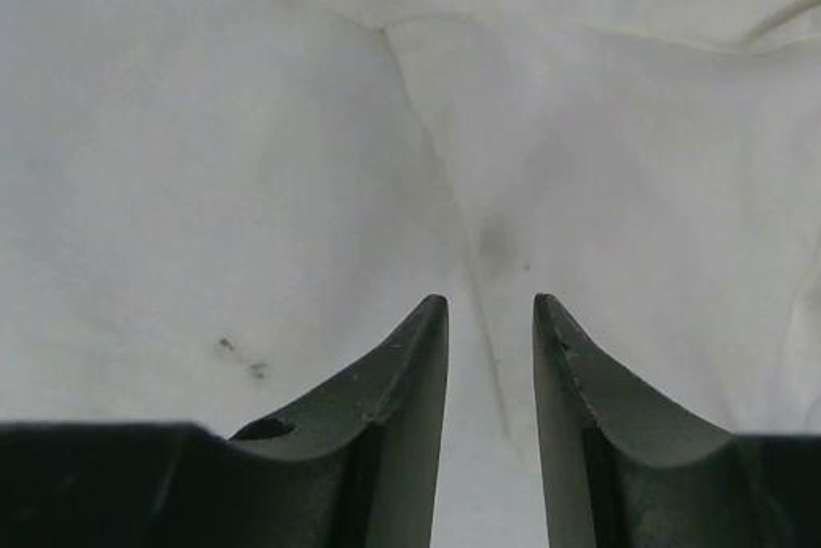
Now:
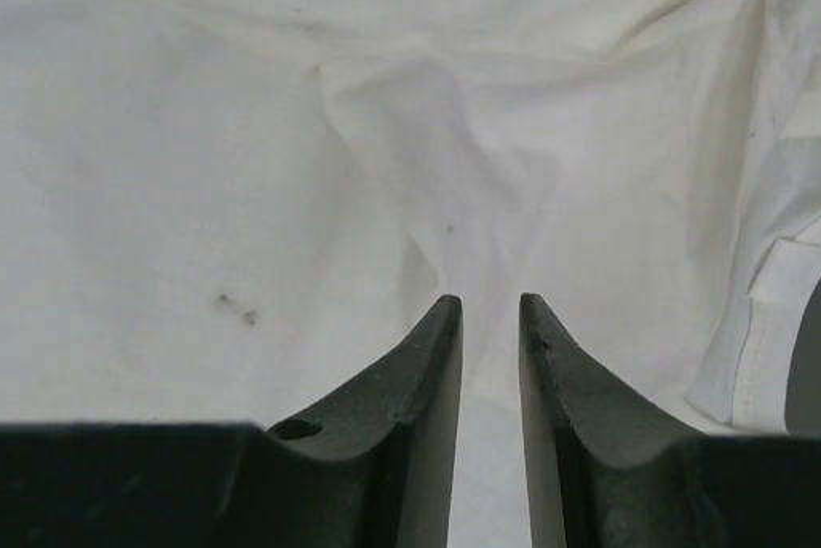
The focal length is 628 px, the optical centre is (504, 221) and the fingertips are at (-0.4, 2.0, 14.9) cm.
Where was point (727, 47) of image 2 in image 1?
out of view
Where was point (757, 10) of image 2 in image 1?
out of view
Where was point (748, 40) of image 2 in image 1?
out of view
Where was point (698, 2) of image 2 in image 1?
out of view
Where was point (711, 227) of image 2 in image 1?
out of view
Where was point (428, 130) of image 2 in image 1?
[513, 124]
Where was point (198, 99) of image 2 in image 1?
[227, 63]
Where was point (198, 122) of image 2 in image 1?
[223, 93]
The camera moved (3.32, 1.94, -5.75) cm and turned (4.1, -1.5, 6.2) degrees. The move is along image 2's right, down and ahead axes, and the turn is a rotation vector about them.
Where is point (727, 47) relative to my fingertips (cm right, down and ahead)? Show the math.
Match in image 1: out of view, so can't triangulate
Depth by eye ≈ 24.7 cm
Right of the camera = (x − centre x) × depth ÷ focal length = (727 − 504) × 24.7 ÷ 628 = 8.8 cm
Down from the camera = (y − centre y) × depth ÷ focal length = (47 − 221) × 24.7 ÷ 628 = -6.8 cm
From the fingertips = (right, down, depth) − fingertips = (8.8, -6.8, 24.7) − (-0.4, 2.0, 14.9) = (9.2, -8.8, 9.8) cm
Between the fingers? no
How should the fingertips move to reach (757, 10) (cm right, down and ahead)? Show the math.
Match in image 1: out of view, so can't triangulate
Depth by eye ≈ 23.9 cm
Right of the camera = (x − centre x) × depth ÷ focal length = (757 − 504) × 23.9 ÷ 628 = 9.6 cm
Down from the camera = (y − centre y) × depth ÷ focal length = (10 − 221) × 23.9 ÷ 628 = -8.0 cm
From the fingertips = (right, down, depth) − fingertips = (9.6, -8.0, 23.9) − (-0.4, 2.0, 14.9) = (10.0, -10.0, 9.0) cm
Between the fingers? no
